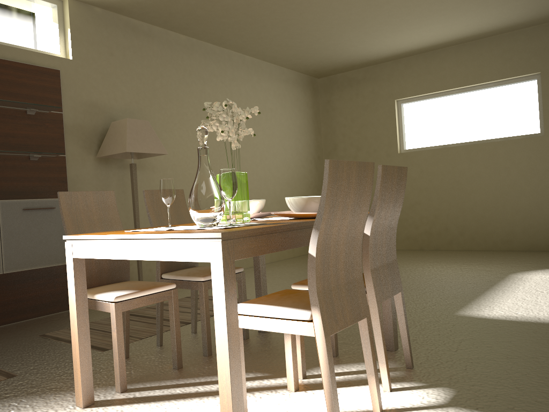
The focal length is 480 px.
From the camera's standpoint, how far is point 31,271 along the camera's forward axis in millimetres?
4174

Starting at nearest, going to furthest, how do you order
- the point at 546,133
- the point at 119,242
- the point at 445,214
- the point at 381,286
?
the point at 119,242 → the point at 381,286 → the point at 546,133 → the point at 445,214

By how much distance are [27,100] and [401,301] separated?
12.0ft

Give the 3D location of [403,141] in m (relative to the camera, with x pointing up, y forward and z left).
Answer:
(1.02, 7.54, -2.05)

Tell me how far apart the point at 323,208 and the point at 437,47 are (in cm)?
620

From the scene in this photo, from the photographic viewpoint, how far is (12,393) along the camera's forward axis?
7.91 ft

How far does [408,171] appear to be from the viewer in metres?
7.42

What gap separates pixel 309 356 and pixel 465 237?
16.4 ft

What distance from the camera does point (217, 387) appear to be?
2320 millimetres

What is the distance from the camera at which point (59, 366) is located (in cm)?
280

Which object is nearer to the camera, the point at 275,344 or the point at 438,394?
the point at 438,394

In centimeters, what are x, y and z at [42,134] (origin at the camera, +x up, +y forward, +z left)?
(64, 431, 211)

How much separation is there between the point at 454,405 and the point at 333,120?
262 inches

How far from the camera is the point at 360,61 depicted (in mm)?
7420

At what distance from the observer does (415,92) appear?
23.9 feet

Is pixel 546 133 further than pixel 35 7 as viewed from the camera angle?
Yes

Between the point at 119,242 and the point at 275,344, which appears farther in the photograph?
the point at 275,344

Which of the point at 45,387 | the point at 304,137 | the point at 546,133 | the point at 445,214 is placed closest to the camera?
the point at 45,387

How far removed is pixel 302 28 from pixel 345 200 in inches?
182

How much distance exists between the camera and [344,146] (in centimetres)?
807

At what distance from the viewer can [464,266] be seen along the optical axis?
5499mm

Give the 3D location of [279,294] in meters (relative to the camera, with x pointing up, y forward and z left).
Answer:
(-0.38, 2.05, -0.02)

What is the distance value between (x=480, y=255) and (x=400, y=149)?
83.6 inches
